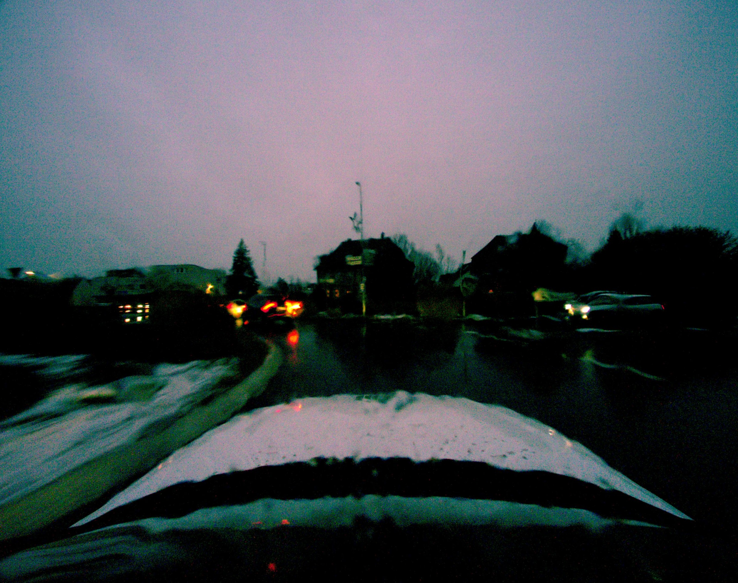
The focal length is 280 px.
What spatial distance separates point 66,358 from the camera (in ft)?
15.1

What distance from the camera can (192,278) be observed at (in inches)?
2836

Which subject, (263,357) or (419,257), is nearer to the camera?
(263,357)

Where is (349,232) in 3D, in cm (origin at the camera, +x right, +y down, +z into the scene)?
(-156, -365, 1775)

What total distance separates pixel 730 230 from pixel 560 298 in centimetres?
2970

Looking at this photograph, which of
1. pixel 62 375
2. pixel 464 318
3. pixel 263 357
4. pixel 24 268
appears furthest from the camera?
pixel 24 268

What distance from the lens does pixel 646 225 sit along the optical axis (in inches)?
679

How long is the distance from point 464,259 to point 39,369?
15885mm

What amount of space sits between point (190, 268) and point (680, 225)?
292ft

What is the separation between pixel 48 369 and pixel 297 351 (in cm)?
431

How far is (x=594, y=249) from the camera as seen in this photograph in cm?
1858

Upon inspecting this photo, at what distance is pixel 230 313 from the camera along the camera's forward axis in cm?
644

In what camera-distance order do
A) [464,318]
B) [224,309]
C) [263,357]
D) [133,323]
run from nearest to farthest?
[263,357] → [224,309] → [133,323] → [464,318]

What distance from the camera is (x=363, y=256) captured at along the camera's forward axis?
58.5ft

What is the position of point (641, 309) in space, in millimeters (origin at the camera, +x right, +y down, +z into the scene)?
(11980, 845, 12376)

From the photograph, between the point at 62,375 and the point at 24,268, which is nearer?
the point at 62,375

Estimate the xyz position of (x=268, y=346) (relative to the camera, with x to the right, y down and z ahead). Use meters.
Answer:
(-2.71, 1.44, 7.13)

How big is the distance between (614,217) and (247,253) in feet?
206

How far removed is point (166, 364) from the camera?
194 inches

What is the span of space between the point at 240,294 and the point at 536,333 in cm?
4962

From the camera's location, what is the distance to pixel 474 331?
10495 mm

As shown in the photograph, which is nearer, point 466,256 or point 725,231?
point 466,256

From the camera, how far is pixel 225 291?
57371 millimetres
